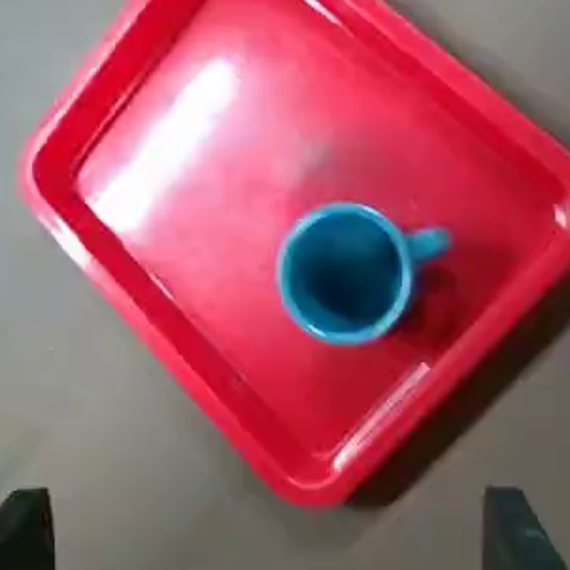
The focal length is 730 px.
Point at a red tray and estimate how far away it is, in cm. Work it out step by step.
Position in the image: (255, 91)
Edges: (146, 339), (432, 40)
Apparent size = √((432 − 146)² + (339 − 40)²) = 414 px
Physical size ≈ 26.2 cm
Distance = focal length × physical size ÷ apparent size = 730 × 26.2 ÷ 414 = 46.2 cm
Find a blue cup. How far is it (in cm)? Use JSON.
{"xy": [346, 263], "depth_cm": 45.4}
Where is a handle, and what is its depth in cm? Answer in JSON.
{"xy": [431, 242], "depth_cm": 39.6}
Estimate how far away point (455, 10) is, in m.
0.45
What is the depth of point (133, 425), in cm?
51.7
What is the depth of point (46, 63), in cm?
56.3
